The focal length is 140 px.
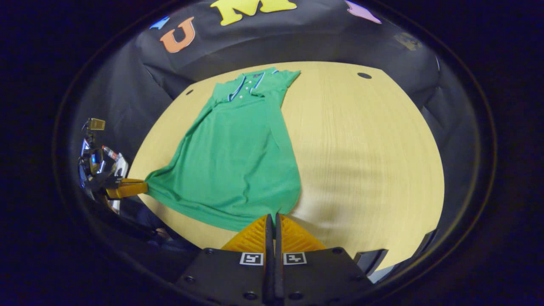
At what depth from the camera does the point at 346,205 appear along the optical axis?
168mm

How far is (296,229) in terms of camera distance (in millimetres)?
105

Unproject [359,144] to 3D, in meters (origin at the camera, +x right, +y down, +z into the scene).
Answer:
(0.157, -0.025, 0.211)

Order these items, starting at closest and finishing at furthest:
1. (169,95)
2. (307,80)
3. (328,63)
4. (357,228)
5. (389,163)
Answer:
(357,228) → (389,163) → (307,80) → (328,63) → (169,95)

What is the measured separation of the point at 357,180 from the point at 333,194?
4.8cm

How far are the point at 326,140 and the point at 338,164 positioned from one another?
55mm

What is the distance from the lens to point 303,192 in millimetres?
196

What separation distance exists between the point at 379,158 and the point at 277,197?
0.19m

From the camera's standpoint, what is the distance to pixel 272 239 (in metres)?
0.09

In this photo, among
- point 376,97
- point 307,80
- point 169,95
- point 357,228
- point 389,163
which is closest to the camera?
point 357,228

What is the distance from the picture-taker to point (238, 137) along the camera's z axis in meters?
0.28

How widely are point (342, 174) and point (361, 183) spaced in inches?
1.45

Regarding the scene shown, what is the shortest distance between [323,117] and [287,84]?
0.18 metres

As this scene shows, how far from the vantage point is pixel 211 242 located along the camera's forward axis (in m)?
0.18

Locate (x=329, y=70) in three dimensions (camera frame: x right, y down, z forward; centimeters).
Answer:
(20.3, -35.3, 36.9)

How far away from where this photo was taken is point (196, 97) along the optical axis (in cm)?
49.5

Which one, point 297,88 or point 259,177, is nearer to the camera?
point 259,177

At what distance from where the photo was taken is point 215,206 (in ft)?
0.69

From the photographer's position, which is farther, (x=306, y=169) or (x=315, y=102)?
(x=315, y=102)

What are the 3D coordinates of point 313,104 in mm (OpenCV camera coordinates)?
(95, -137, 288)

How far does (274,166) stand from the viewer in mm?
229

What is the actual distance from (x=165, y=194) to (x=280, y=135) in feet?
1.00

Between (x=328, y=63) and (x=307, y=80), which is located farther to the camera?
(x=328, y=63)
